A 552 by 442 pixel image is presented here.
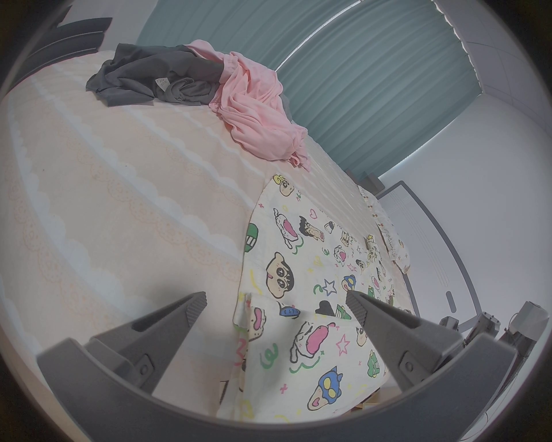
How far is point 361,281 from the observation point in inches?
11.35

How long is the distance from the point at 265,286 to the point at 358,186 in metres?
1.357

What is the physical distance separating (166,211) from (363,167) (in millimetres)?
1984

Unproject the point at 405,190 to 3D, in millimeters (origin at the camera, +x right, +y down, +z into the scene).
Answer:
(1382, -322, 1251)

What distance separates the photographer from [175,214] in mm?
112

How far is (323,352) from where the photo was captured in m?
0.106

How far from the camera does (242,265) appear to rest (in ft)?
0.425

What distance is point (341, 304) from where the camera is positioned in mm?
191

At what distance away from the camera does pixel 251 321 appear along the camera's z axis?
0.091 metres

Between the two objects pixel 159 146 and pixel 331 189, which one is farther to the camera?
pixel 331 189

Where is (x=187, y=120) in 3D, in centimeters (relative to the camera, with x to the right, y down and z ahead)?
(-14.1, -16.0, 18.9)

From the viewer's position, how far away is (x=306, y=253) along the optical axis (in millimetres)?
201

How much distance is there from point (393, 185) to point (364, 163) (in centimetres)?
41.8

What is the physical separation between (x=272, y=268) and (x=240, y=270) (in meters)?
0.037

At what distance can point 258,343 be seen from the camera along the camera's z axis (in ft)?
0.271

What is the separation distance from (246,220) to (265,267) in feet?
0.184

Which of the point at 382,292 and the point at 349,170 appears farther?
the point at 349,170

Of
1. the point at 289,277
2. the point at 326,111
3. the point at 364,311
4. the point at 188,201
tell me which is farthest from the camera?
the point at 326,111

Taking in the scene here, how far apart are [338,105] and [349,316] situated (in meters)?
1.642

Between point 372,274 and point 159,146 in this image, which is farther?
point 372,274

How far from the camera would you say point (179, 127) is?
0.555ft

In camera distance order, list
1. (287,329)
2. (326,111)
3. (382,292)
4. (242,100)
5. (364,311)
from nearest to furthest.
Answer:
1. (364,311)
2. (287,329)
3. (242,100)
4. (382,292)
5. (326,111)

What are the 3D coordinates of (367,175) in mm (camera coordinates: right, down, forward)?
(1154, -566, 1627)
